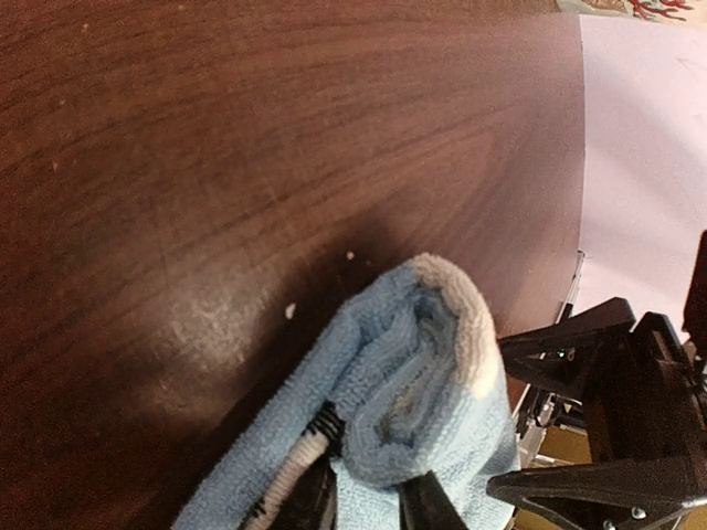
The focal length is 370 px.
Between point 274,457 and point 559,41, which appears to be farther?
point 559,41

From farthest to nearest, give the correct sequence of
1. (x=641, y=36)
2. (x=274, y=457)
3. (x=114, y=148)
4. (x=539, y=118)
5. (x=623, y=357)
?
(x=641, y=36) > (x=539, y=118) > (x=623, y=357) > (x=274, y=457) > (x=114, y=148)

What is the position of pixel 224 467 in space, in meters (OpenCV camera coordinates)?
(-0.030, 0.042, 0.070)

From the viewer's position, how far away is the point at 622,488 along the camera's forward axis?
0.096 m

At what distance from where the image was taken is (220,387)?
7.0 centimetres

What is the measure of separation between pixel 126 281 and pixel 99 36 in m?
0.039

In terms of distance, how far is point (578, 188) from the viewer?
375mm

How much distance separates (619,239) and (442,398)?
0.542 metres

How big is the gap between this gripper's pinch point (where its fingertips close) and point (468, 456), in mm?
32

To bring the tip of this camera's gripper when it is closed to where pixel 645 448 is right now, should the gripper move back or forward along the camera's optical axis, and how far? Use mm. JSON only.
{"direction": "forward", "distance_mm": 28}

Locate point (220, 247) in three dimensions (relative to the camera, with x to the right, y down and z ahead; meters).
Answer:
(-0.026, -0.005, 0.064)

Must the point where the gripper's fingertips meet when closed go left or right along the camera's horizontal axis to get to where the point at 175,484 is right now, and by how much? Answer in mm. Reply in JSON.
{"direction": "left", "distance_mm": 41}

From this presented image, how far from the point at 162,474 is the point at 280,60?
8.6cm

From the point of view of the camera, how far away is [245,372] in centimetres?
7.4

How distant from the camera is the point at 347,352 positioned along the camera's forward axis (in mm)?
89

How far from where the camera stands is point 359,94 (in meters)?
0.082

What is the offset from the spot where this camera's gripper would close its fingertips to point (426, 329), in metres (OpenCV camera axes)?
(0.015, -0.039, 0.001)

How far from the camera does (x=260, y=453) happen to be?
73mm

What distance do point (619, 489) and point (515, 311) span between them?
150 millimetres

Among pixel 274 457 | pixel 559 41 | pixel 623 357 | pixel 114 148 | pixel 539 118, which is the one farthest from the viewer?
pixel 559 41

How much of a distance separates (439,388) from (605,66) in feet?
1.577

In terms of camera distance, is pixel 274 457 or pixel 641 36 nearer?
pixel 274 457

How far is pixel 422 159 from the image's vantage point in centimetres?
10.9

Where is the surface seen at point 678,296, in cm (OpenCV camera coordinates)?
(50.5, 3.3, 44.6)

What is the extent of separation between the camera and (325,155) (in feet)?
0.258

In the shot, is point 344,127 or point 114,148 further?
point 344,127

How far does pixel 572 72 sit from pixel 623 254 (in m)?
0.321
